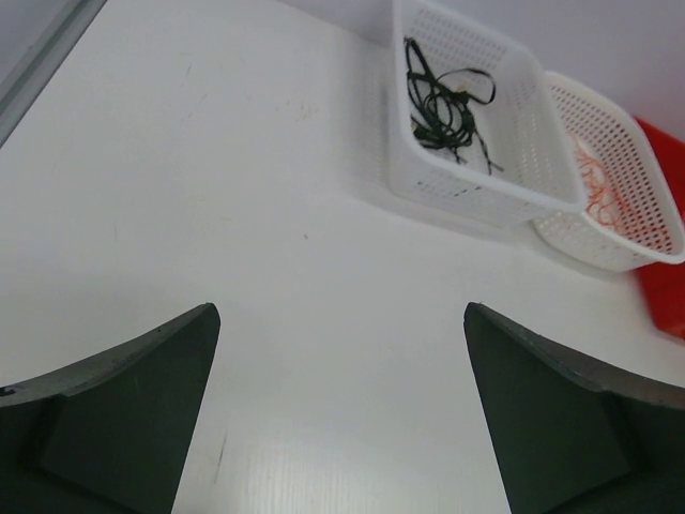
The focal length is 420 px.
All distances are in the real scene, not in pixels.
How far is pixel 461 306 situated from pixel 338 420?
20.7 cm

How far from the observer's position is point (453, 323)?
1.572ft

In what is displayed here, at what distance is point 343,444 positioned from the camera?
36.9cm

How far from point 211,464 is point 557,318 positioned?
0.453 m

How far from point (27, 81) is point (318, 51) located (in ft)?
1.221

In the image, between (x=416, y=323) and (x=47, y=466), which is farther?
(x=416, y=323)

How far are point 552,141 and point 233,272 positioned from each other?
0.474m

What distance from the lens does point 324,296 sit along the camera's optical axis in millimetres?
434

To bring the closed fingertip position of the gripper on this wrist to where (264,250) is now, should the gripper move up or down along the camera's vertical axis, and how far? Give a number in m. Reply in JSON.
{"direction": "up", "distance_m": 0.031}

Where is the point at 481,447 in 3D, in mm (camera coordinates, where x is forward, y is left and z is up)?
(419, -137, -184)

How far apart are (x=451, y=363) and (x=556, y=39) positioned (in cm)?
57.9

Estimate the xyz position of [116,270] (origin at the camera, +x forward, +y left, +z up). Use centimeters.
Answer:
(36.7, 20.2, -0.6)

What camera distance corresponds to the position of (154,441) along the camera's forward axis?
9.9 centimetres

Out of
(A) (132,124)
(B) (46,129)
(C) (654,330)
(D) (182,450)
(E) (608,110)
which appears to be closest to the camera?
(D) (182,450)

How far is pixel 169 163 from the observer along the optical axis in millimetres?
439

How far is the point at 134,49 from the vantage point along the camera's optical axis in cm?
49.6

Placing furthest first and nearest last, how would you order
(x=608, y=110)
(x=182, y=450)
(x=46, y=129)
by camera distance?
(x=608, y=110), (x=46, y=129), (x=182, y=450)

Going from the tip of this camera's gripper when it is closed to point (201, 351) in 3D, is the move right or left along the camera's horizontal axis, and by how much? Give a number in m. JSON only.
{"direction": "left", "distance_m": 0.043}

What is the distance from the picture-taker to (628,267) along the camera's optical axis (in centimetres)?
60.8

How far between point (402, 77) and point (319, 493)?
444 mm

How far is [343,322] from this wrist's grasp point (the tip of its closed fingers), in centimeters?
28.1

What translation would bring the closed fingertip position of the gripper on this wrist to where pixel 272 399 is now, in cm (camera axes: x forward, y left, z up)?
(21.5, 6.2, -10.1)

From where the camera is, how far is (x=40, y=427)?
0.063 meters

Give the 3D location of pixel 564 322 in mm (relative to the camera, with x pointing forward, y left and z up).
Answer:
(552, -291, -78)

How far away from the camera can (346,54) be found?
65.2 cm

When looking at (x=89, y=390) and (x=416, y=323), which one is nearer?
(x=89, y=390)

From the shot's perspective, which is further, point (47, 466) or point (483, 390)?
point (483, 390)
